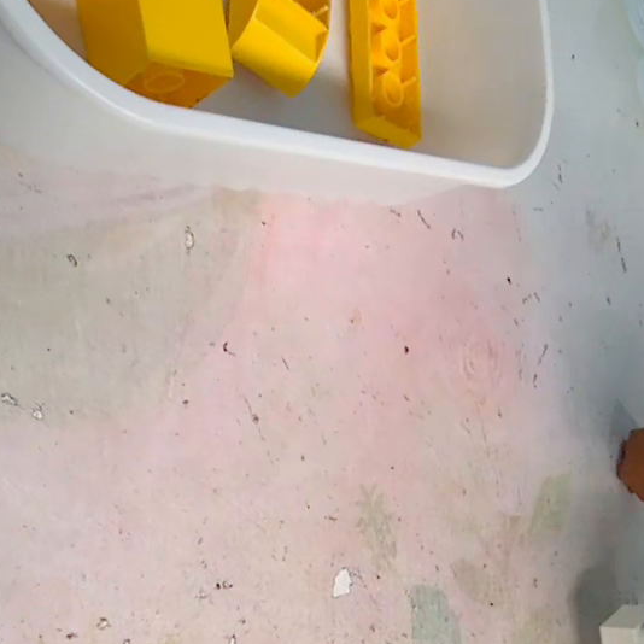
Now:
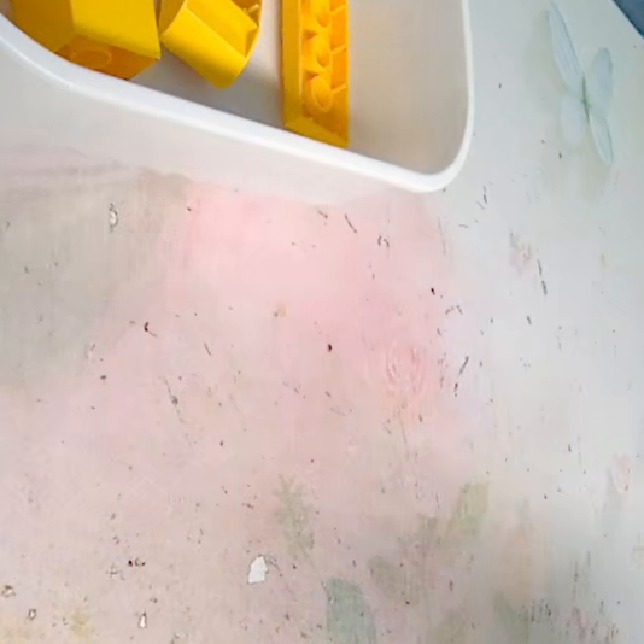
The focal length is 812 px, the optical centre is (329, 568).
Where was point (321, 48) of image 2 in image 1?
[390, 42]
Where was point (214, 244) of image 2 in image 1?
[288, 256]
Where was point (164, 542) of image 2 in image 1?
[250, 562]
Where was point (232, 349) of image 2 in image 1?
[309, 361]
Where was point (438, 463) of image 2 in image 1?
[518, 459]
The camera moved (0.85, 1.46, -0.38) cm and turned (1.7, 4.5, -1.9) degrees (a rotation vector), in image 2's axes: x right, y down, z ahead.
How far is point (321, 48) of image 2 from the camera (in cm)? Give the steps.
Match in image 1: (390, 42)
Lens distortion: small, but non-square pixels can throw off triangulation
Depth ≈ 35.0 cm
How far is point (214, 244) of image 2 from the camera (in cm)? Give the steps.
Match in image 1: (288, 256)
Lens distortion: small, but non-square pixels can throw off triangulation
Depth ≈ 32.4 cm
